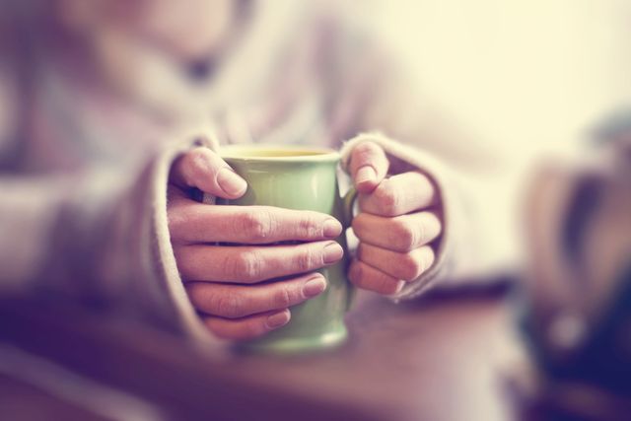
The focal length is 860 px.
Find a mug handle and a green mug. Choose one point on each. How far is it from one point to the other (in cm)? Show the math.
Mug handle: at (347, 224), depth ≈ 49.4 cm
Green mug: at (300, 194), depth ≈ 47.9 cm
Offset across the image ≈ 3.2 cm
Depth offset = 49.4 - 47.9 = 1.5 cm
Straight-line distance = √(offset across the image² + depth offset²) = √(3.2² + 1.5²) = 3.5 cm
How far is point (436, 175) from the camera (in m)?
0.51
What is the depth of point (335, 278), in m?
0.50
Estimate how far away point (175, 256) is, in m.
0.47
